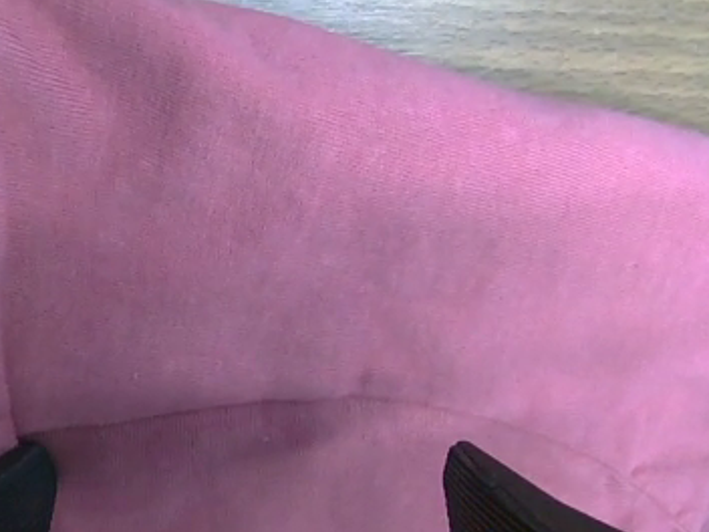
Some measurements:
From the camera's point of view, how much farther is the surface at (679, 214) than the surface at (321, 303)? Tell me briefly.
Approximately 4.1 centimeters.
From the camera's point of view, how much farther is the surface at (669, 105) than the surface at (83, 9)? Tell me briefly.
Approximately 8.0 centimeters.
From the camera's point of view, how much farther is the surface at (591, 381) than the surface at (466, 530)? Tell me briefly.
Approximately 6.9 centimeters.
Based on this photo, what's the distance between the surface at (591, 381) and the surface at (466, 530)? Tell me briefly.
Just about 8.2 centimeters.
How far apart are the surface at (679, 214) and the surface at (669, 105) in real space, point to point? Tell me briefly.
roughly 2.6 centimeters
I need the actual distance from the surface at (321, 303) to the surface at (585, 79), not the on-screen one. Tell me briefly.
8.1 centimeters
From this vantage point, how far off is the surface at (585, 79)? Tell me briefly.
It's roughly 18.7 centimeters from the lens.
